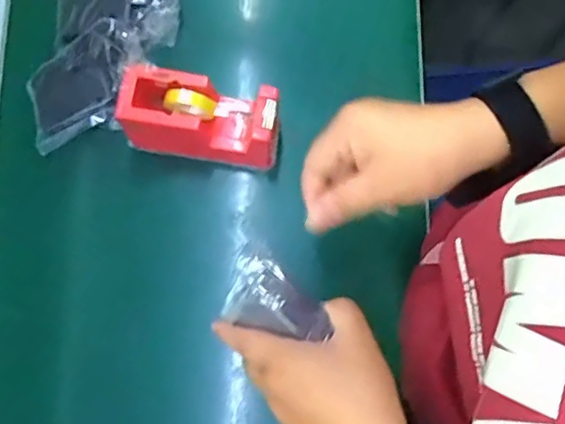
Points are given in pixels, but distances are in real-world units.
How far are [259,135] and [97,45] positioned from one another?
17.2 centimetres

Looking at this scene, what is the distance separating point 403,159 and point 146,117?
230mm

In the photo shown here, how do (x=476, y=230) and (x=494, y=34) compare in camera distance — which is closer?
(x=476, y=230)

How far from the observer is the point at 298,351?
34.0cm

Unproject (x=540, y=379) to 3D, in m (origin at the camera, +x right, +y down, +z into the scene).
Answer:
(0.091, 0.059, 0.200)

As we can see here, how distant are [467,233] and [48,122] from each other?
38.0 centimetres

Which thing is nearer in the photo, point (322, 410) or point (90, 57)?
point (322, 410)

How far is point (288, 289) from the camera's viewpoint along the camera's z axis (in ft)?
1.16

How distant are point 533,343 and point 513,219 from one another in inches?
2.36

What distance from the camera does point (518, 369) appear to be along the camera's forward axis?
0.21 meters

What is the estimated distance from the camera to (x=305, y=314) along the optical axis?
348 mm

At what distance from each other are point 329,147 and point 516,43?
27.37 inches

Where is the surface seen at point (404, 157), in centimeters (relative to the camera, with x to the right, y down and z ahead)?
(6.8, -3.0, 31.3)

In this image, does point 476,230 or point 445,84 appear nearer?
point 476,230

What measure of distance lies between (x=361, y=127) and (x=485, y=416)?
0.16m

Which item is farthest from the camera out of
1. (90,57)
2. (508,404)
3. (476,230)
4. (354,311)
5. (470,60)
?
(470,60)

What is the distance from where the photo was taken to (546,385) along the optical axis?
198 millimetres

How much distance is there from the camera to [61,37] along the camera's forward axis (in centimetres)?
52.8

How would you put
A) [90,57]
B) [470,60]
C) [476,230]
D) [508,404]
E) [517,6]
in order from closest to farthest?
[508,404] < [476,230] < [90,57] < [517,6] < [470,60]

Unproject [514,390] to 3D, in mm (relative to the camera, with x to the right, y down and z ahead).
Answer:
(86, 66, 209)

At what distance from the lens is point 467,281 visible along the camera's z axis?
0.995ft

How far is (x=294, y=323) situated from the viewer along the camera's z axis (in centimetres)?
34.1

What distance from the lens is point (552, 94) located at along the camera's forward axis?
311 mm
